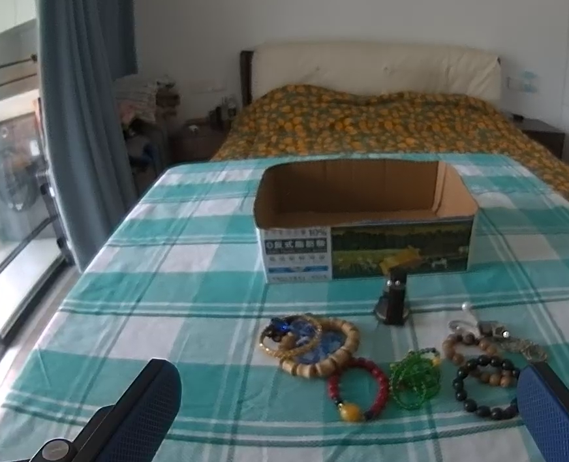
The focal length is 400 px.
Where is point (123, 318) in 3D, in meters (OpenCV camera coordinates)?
(-0.209, 0.108, 0.480)

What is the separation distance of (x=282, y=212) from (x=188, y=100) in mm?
2342

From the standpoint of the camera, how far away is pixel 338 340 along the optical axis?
414 millimetres

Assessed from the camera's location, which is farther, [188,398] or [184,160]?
[184,160]

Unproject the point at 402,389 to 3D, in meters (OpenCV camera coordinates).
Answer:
(0.108, 0.149, 0.346)

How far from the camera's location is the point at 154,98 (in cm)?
238.8

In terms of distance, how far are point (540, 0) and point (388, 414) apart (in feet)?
10.28

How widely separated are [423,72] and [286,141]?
105.8cm

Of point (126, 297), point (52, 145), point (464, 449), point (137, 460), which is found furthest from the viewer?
point (52, 145)

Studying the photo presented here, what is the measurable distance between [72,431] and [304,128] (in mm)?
2066

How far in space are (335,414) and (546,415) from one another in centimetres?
28.2

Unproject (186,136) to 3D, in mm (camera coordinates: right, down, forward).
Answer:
(-670, -638, 2630)

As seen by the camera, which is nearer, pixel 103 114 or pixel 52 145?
pixel 52 145

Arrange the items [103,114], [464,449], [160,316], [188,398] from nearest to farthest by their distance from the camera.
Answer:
[464,449] → [188,398] → [160,316] → [103,114]

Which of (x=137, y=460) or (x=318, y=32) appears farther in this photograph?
(x=318, y=32)

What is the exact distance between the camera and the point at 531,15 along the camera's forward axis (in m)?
2.22

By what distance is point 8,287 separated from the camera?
1694mm

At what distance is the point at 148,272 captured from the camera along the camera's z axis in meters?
0.57

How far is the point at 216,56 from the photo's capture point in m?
2.58

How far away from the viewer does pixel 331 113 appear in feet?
7.42

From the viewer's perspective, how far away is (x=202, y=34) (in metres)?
2.52

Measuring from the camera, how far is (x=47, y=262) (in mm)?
2017

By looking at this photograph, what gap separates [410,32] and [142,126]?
184.8 cm
